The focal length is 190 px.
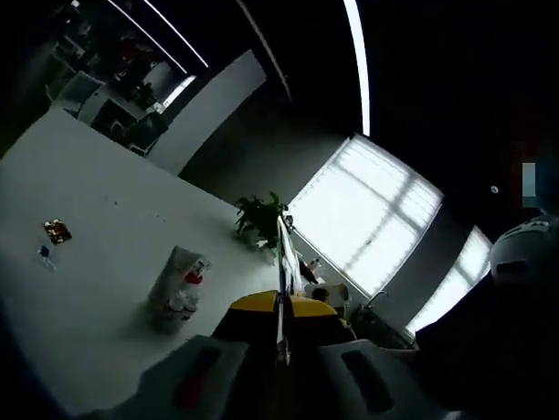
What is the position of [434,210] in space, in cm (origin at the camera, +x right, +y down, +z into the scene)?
(210.7, 1.7, 200.0)

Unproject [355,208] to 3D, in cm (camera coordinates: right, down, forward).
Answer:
(103.8, -2.4, 248.2)

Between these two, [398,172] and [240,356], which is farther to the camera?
[398,172]

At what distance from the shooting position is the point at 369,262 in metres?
2.223

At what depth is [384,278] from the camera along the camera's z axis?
2.080 m

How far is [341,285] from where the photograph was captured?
0.979 ft

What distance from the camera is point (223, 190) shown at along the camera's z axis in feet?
10.534

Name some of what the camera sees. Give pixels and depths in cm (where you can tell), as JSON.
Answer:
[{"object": "white table", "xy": [94, 209]}, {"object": "small gold-topped jar", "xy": [58, 231]}, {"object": "tiny blue-capped bottle", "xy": [44, 256]}, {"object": "potted plant", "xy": [260, 218], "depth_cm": 115.5}, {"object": "thin flat packet", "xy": [283, 263]}]

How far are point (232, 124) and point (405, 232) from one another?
3580mm

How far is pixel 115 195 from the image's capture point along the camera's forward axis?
481mm

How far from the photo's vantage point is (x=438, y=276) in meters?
1.732

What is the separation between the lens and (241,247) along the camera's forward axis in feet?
3.492

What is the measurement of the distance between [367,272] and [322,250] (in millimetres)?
678

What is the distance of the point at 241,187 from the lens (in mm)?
3101

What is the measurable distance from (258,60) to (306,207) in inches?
100.00

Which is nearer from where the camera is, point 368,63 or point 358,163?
point 368,63

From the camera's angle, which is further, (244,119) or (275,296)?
(244,119)

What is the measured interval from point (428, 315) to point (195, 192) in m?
2.952
